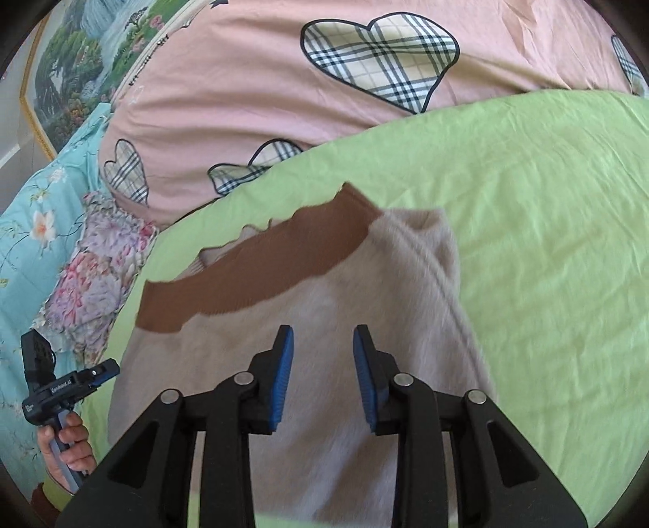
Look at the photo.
### which one is more distant the spot at pixel (497, 374) or the spot at pixel (314, 111)
the spot at pixel (314, 111)

### What's the distance from my viewpoint to the spot at pixel (518, 388)?
4.0 inches

### Give the depth of the spot at pixel (406, 114) relative to the camera.
11.7 inches

### Depth estimate for the spot at pixel (114, 302), please.
18.5 inches

### Judging from the image, how far is the spot at pixel (478, 92) from the spot at pixel (314, 111)?
9.8 inches

### Would the spot at pixel (201, 422) be more than 5 inches from the camera in this shot?
no

